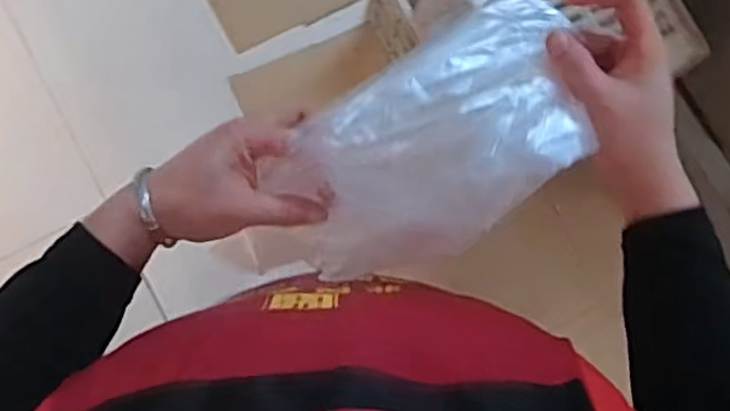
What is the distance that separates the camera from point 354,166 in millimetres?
456

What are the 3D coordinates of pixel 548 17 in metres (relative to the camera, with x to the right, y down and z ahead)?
(0.124, -0.127, 0.480)

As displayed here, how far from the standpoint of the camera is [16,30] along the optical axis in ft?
5.068

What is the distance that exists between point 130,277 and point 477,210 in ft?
0.746

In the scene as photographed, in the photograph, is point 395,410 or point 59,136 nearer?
point 395,410

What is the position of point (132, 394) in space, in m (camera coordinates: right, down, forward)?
(-0.105, 0.085, 0.341)

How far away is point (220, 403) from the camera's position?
0.327 metres

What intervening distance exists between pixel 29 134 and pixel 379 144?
51.90 inches

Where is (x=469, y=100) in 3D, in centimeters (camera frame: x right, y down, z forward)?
(6.7, -6.7, 45.8)

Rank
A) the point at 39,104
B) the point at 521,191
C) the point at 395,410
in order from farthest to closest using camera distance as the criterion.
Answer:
the point at 39,104 > the point at 521,191 > the point at 395,410

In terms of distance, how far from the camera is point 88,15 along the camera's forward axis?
156.0cm

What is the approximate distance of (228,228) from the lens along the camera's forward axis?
0.457m

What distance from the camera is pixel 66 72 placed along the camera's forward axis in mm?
1561

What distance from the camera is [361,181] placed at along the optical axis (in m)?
0.460

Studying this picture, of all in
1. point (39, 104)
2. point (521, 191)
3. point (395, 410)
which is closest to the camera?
point (395, 410)

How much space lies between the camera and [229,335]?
0.386 metres

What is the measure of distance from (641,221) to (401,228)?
0.163m

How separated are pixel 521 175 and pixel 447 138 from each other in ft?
0.168

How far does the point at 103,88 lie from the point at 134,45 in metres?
0.113

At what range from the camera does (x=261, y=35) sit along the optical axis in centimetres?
161.1

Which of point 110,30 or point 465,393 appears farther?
point 110,30

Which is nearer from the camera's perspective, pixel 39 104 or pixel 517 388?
pixel 517 388

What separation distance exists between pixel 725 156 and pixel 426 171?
1117 mm
